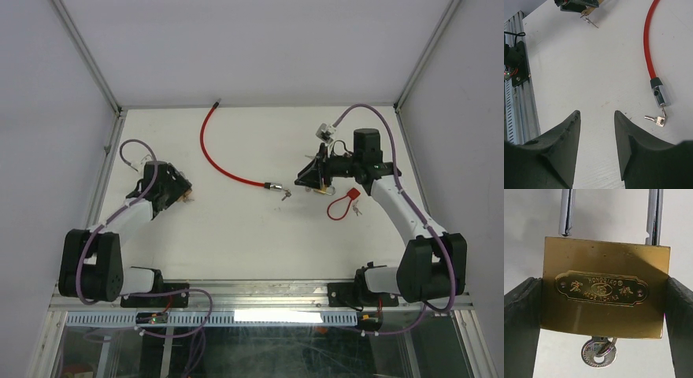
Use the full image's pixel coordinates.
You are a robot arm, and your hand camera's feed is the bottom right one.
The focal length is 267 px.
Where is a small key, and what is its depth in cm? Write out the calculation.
Position in the image: (599, 351)
Endpoints: (581, 352), (616, 352)
Size in the image = 616 - 581 = 35 px
Real size ~ 2.0 cm
Distance from the camera = focal length * real size / size in the image = 267 * 2.0 / 35 = 15.3 cm
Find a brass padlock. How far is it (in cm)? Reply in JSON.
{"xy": [604, 289], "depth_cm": 13.5}
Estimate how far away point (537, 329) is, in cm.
12.5
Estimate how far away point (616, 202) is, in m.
0.19
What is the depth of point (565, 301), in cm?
13.6
